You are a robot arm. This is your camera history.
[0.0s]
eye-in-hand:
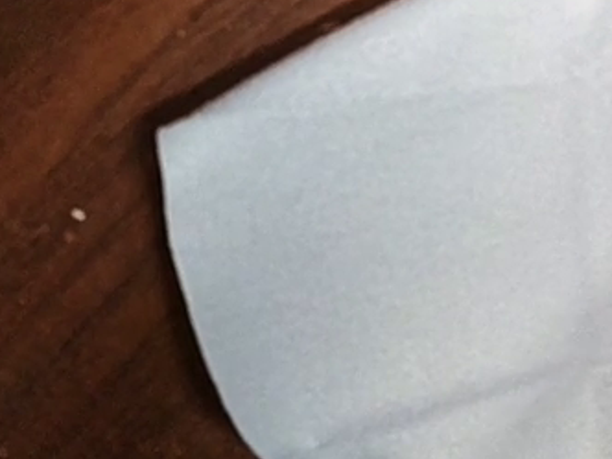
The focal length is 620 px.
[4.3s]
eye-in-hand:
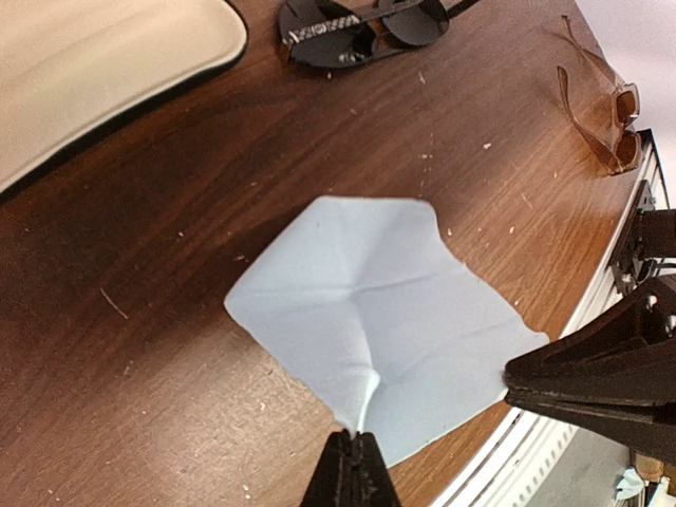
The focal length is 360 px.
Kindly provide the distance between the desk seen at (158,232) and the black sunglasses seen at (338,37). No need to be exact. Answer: 139 mm
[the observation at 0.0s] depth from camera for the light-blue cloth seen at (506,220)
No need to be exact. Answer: 90 mm
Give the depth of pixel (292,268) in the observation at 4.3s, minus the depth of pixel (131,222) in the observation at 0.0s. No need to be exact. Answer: 77 mm
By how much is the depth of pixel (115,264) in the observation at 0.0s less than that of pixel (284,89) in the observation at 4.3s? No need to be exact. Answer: 91 mm
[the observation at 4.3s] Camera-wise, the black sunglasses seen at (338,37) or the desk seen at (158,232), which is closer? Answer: the desk
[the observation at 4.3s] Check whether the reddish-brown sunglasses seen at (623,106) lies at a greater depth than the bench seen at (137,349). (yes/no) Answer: yes
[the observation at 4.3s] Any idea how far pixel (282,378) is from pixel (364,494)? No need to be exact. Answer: 116 mm
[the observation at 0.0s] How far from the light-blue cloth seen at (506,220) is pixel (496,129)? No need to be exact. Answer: 14 mm
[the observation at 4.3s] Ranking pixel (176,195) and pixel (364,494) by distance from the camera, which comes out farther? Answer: pixel (176,195)
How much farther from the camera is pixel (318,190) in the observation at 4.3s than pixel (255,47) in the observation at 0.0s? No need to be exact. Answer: 98 mm
